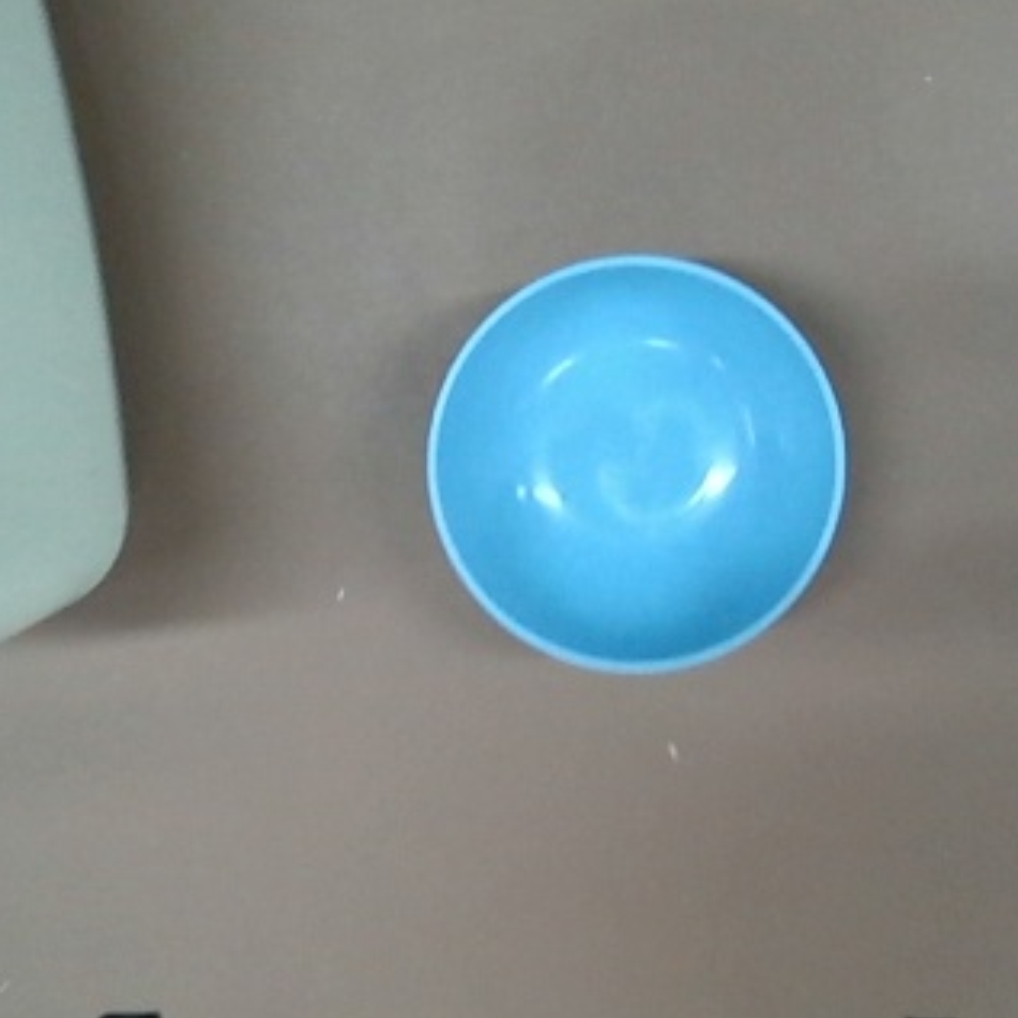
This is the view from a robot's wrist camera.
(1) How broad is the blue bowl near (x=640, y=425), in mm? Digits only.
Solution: 134
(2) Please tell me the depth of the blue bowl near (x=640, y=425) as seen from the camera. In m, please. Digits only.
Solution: 0.432
